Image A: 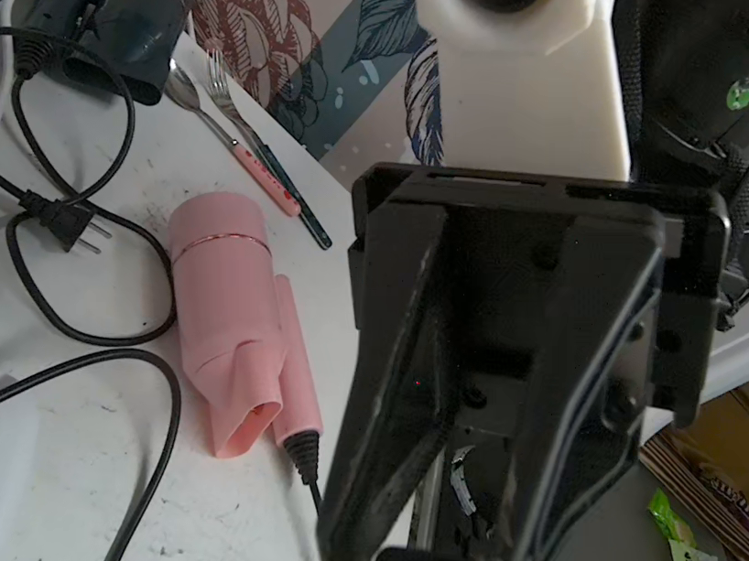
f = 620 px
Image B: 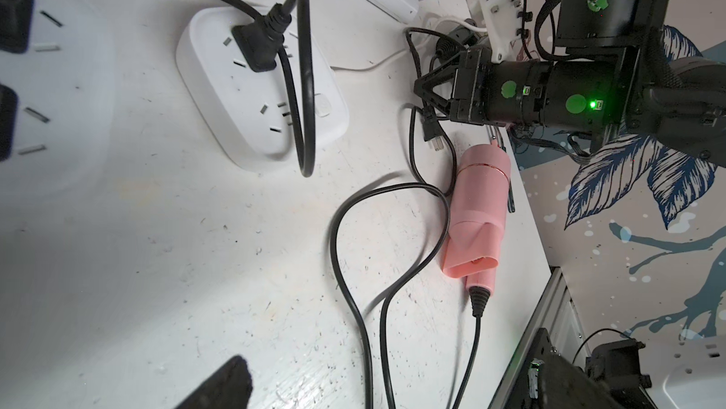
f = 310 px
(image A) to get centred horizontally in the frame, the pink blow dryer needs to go right.
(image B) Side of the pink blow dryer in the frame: right.
